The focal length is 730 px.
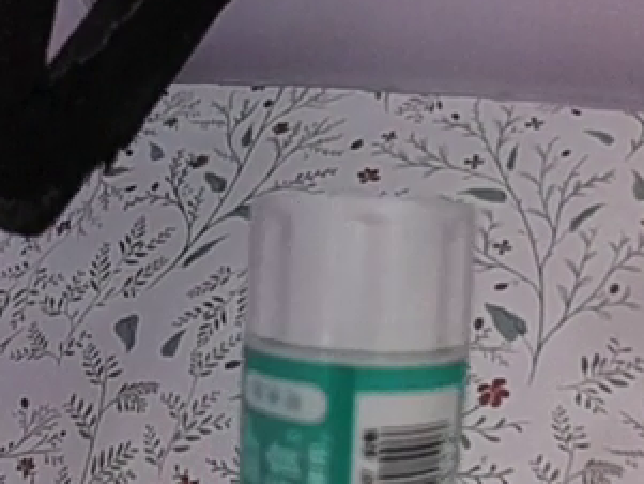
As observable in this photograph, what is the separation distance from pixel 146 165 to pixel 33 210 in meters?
0.56

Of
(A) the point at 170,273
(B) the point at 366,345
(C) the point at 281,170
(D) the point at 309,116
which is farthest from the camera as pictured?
(D) the point at 309,116

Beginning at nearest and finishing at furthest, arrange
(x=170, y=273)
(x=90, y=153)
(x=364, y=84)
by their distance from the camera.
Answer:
(x=90, y=153), (x=170, y=273), (x=364, y=84)

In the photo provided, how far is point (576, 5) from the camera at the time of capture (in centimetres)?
55.0

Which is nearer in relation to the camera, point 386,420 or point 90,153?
point 386,420

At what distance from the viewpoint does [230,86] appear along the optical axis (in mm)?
671

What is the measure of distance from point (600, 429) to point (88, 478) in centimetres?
29.6

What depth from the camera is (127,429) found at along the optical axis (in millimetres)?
434

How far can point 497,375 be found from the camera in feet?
1.33

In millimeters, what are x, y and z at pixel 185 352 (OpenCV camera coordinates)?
(-89, 72, 466)

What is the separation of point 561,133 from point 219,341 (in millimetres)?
294

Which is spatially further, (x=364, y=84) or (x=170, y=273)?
(x=364, y=84)

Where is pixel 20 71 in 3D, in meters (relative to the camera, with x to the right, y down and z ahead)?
(-0.028, -0.015, 0.063)

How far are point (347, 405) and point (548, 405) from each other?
1.188 ft

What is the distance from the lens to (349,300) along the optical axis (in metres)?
0.05

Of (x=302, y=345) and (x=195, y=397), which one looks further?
(x=195, y=397)

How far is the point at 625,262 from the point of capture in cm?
43.5

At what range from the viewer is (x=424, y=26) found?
2.036 feet

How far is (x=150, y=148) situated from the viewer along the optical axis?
2.070 ft

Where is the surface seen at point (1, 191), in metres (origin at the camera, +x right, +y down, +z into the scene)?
(-0.029, -0.004, 0.063)

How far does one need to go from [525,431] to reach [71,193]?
0.35 meters

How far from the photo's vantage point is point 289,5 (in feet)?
2.15

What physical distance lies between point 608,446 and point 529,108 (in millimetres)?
292
